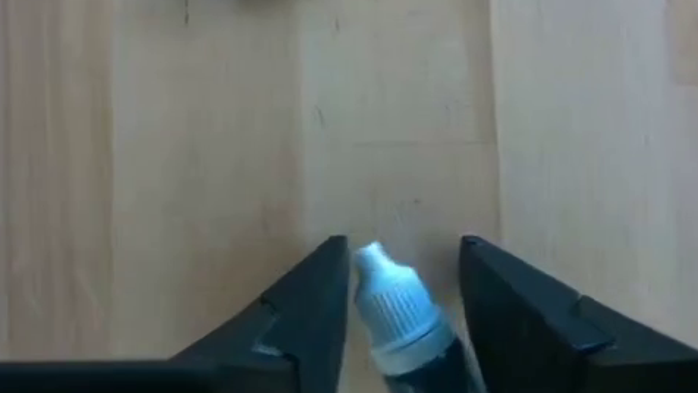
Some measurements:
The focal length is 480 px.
What about the white cap at pixel [411, 335], within 0.053 metres of the jaw tips?
(A) Yes
(B) No
(A) Yes

